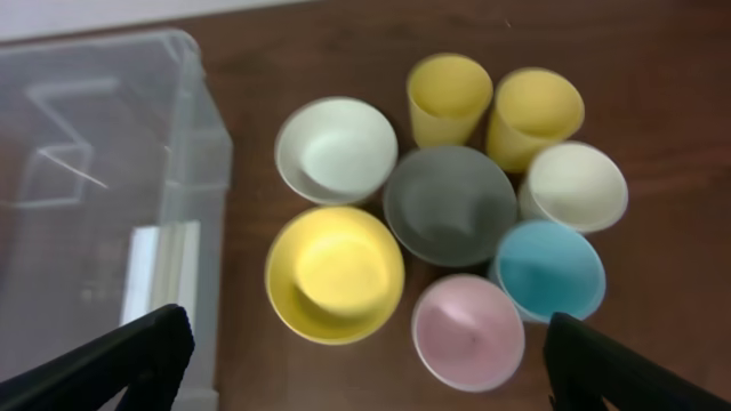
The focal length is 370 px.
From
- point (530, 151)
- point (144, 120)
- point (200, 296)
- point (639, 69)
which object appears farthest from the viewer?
point (639, 69)

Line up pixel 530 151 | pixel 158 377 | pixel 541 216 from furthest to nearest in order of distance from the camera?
pixel 530 151 → pixel 541 216 → pixel 158 377

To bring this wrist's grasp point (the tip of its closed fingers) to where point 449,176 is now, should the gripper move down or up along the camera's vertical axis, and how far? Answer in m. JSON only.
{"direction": "up", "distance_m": 0.064}

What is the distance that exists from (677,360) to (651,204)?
0.146m

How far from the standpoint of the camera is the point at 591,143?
404mm

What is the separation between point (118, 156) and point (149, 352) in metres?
0.430

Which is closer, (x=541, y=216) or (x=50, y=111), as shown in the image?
(x=541, y=216)

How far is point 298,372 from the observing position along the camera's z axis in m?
0.331

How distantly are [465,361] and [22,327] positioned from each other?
426 mm

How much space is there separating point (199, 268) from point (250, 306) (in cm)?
6.6

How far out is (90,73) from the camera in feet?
1.101

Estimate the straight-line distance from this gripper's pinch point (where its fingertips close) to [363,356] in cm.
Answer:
26.0

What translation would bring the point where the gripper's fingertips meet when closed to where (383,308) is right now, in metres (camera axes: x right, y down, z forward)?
(0.019, 0.059, 0.237)

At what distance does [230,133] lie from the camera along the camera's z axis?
43.9 cm

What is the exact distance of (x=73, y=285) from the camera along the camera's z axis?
37.4cm

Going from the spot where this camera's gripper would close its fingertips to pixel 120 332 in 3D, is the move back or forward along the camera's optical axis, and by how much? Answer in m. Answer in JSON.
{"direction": "back", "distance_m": 0.021}

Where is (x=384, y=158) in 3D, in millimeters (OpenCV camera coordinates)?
(24, -49, 397)

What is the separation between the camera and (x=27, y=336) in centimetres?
35.7

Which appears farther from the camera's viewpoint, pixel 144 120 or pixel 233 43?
pixel 233 43

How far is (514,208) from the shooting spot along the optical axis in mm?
329

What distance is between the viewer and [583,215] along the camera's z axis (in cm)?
33.8

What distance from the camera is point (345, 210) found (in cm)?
34.2

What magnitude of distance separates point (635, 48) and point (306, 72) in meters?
0.410

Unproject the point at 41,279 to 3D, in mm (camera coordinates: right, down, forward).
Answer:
(-331, 78, 379)

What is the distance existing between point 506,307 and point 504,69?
0.309 m

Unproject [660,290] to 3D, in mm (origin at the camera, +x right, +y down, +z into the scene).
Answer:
(275, 80, 338)
